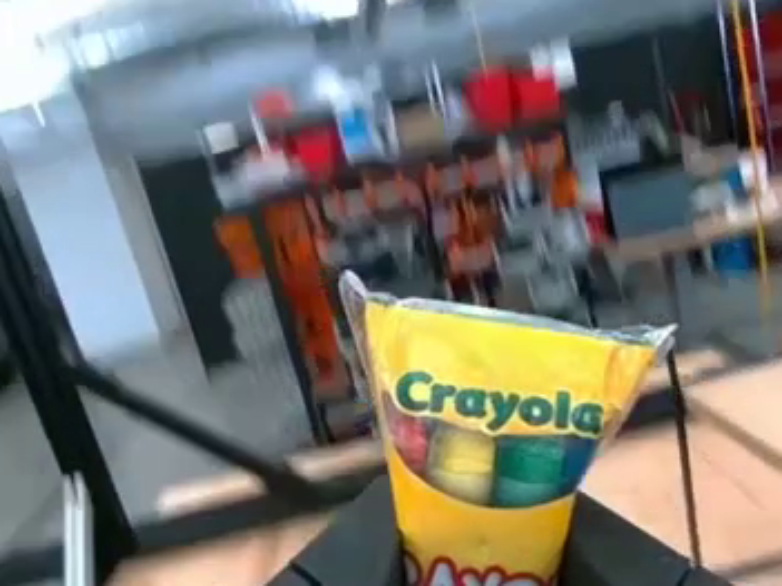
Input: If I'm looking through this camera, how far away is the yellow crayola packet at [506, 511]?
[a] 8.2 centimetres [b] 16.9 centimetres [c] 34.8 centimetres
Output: [a]
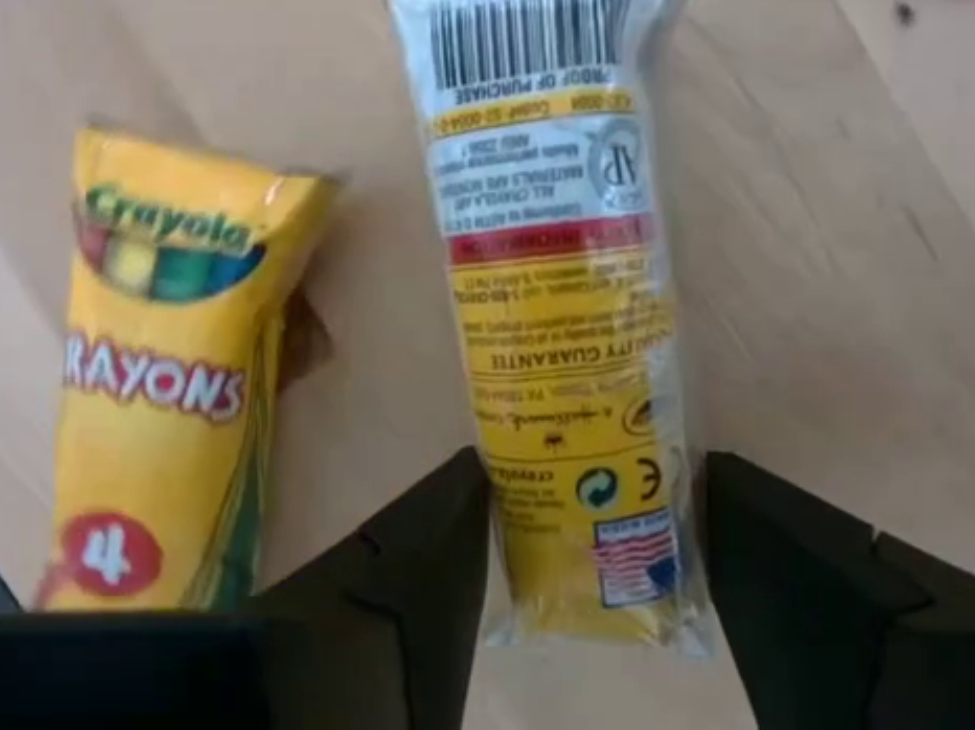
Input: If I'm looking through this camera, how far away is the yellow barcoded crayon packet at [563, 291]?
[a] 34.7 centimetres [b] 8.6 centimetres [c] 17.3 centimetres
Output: [b]
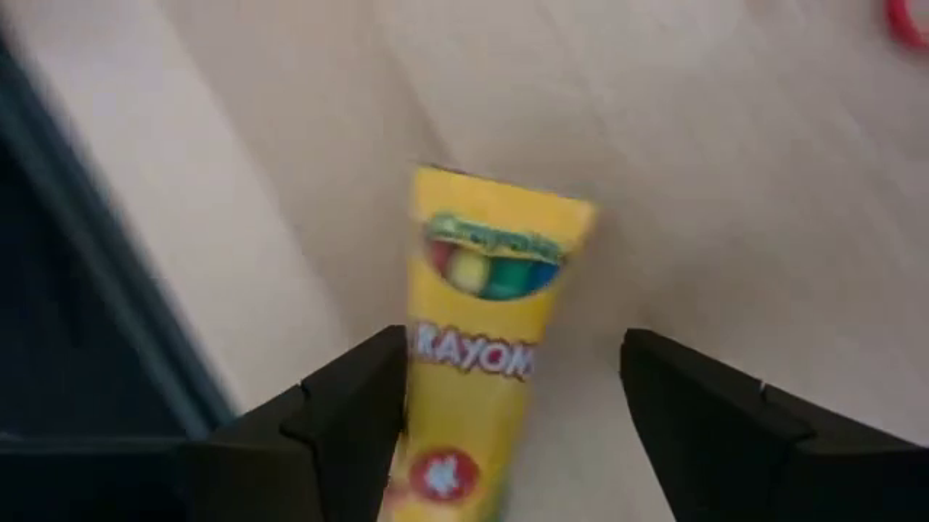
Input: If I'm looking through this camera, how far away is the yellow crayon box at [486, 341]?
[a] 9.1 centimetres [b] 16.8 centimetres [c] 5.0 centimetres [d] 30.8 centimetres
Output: [a]
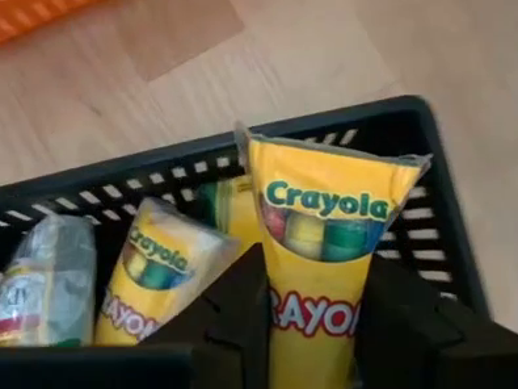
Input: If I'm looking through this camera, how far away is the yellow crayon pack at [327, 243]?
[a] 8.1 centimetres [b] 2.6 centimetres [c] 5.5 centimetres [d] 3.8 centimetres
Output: [a]
